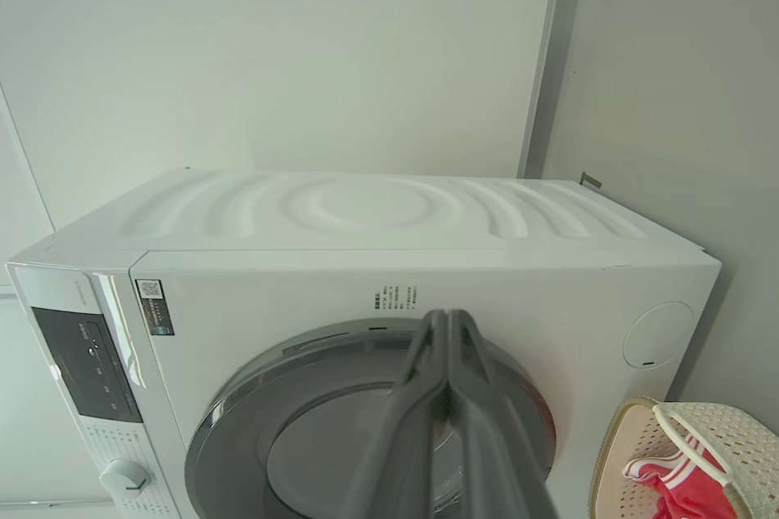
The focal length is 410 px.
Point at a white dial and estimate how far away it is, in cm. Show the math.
Position in the image: (123, 478)
Edges: (107, 466), (141, 492)
Span in the image = √((141 - 107)² + (492 - 466)²) = 43 px
Real span ≈ 5.2 cm
Depth = focal length · real span / span in the image = 410 · 5.2 / 43 = 49.6 cm
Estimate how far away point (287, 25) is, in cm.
79.4
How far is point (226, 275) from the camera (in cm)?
40.5
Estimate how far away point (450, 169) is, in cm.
95.4
